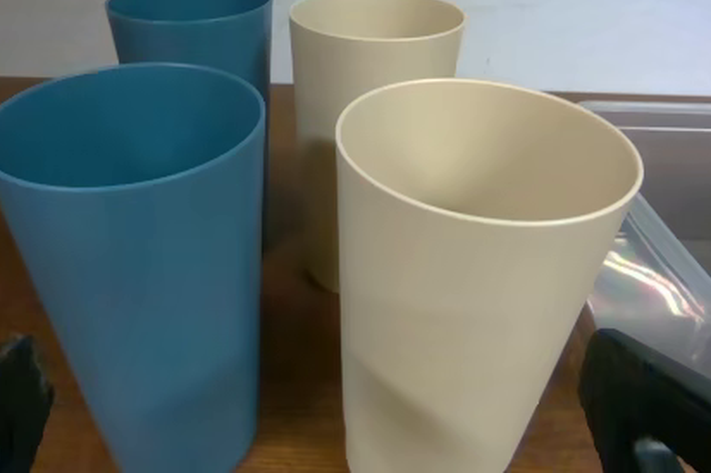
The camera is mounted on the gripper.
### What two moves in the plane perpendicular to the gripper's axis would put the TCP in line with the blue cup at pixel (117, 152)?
left: 8.2 cm; down: 2.4 cm

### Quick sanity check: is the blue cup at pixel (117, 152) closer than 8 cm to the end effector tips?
nope

